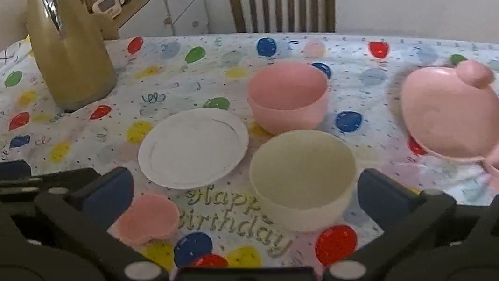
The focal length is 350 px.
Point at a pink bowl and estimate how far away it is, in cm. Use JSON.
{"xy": [289, 95], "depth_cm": 51.2}
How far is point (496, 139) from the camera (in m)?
0.368
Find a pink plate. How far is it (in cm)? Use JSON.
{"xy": [453, 111], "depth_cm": 44.7}
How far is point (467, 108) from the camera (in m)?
0.440
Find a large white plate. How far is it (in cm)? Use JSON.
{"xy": [193, 147], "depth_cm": 47.3}
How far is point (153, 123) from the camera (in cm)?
53.7
